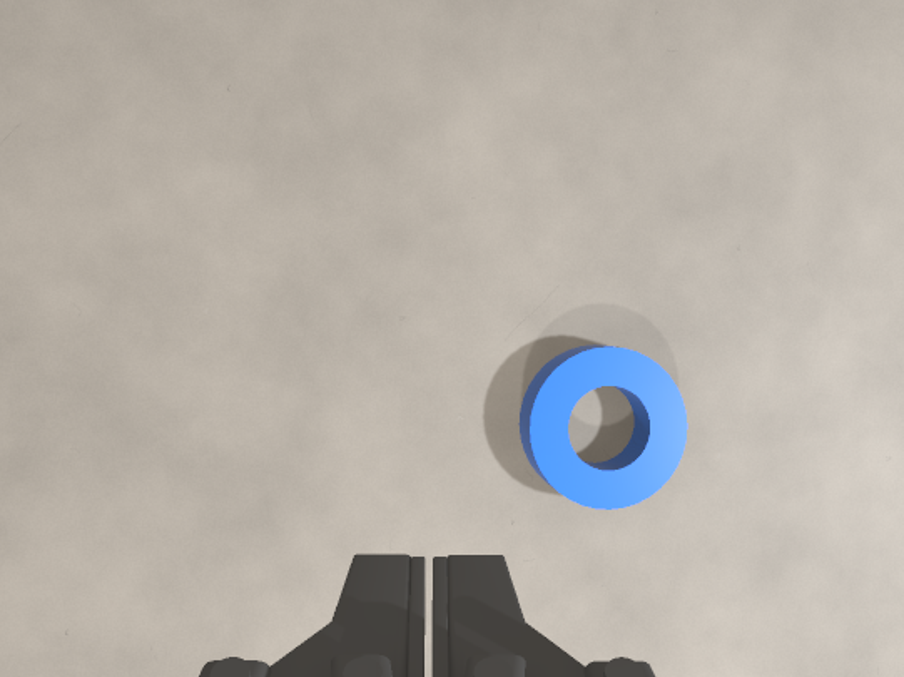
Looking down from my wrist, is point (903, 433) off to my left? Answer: no
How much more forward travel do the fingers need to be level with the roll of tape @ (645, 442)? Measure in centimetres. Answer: It's 20.1 centimetres.
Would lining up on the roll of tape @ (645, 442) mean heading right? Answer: yes
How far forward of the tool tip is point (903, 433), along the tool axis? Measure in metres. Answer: About 0.227 metres along the axis.
